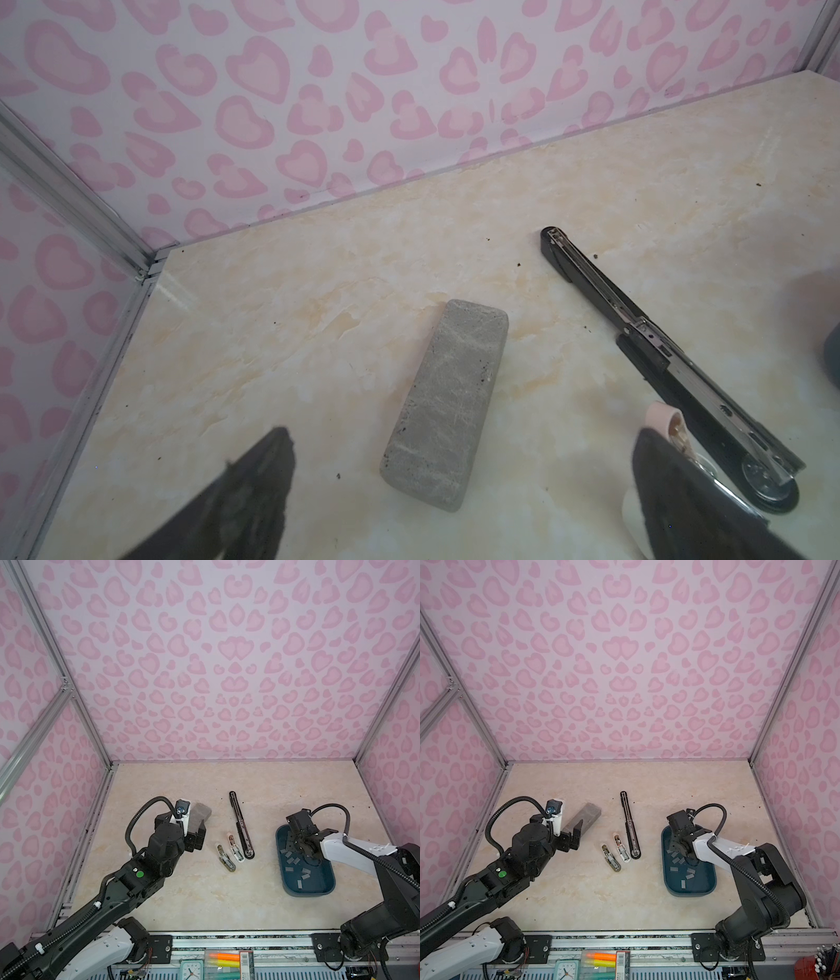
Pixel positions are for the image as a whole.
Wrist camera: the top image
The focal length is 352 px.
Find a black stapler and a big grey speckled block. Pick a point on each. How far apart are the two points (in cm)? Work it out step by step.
Black stapler: at (670, 367), depth ≈ 29.9 cm
Big grey speckled block: at (449, 401), depth ≈ 29.6 cm
Gap across the image ≈ 19.0 cm
Depth gap = 29.9 − 29.6 = 0.3 cm
Straight-line distance = √(gap across the image² + depth gap²) = √(19.0² + 0.3²) = 19.0 cm
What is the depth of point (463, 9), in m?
0.47
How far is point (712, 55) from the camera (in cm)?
60.1
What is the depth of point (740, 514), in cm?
6.4
